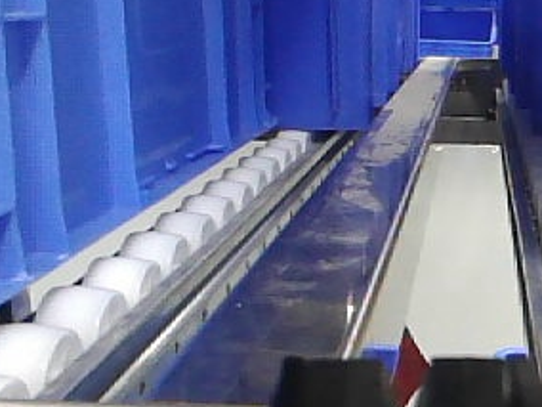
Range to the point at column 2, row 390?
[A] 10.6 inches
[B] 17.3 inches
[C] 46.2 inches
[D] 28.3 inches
A

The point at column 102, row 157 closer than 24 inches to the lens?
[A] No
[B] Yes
B

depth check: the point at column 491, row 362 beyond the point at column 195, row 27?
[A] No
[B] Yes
A

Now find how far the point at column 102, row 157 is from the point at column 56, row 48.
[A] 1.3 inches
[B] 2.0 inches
B

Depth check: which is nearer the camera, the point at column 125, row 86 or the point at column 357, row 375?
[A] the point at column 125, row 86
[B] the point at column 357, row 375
B

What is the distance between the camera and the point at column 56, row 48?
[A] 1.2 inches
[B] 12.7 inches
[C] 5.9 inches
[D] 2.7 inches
B

